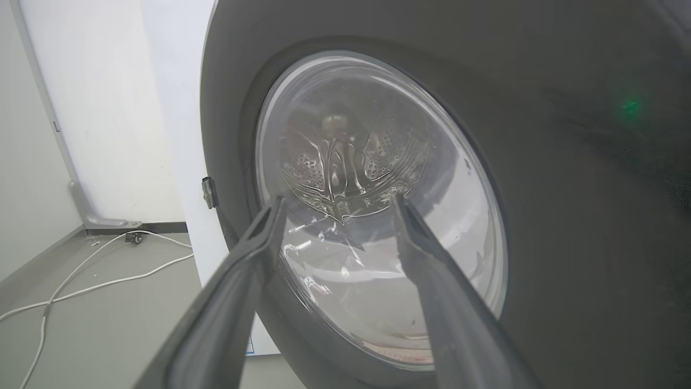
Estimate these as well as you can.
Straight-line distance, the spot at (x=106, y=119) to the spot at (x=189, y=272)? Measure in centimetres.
60.0 centimetres
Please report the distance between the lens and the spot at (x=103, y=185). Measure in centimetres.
98.5 centimetres
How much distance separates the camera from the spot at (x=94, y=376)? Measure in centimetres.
57.4 centimetres
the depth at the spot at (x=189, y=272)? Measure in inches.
35.3 inches
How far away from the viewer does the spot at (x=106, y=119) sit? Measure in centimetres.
89.0 centimetres
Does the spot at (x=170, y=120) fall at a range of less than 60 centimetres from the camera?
yes
